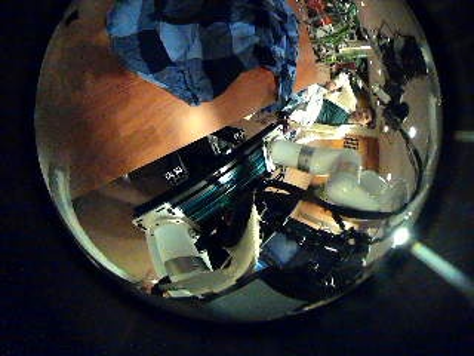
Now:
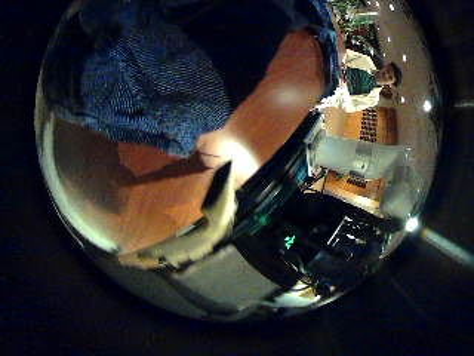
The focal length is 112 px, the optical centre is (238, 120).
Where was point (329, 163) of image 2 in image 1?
[282, 160]
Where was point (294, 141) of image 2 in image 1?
[254, 138]
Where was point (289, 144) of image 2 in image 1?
[251, 140]
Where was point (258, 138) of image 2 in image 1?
[222, 113]
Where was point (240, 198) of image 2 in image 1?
[211, 166]
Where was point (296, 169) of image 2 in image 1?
[255, 159]
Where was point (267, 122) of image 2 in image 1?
[227, 108]
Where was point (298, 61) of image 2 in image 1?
[250, 85]
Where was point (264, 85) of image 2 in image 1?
[228, 93]
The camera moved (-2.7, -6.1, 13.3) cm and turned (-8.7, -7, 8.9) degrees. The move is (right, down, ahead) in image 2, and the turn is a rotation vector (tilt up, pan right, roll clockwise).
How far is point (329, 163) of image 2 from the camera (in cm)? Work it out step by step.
Match in image 1: (282, 160)
Lens distortion: too large to triangulate
Depth by eye ≈ 23.1 cm
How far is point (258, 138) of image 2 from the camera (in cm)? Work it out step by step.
Match in image 1: (222, 113)
Lens distortion: small
With the camera's turn undone = (222, 113) rotated by (8.7, 7, -8.9) degrees = (233, 97)
Disparity in y = 97 - 138 = -41 px
Pixels from centre = 97 - 120 = -23 px
Depth = (focal length · move down - pixels from centre · move ahead) / disparity = (112 · (-6.1) - (-23) · 13.3) / (-41) = (-683.2 - (-305.9)) / (-41) = -377.3 / (-41) = 9.2 cm
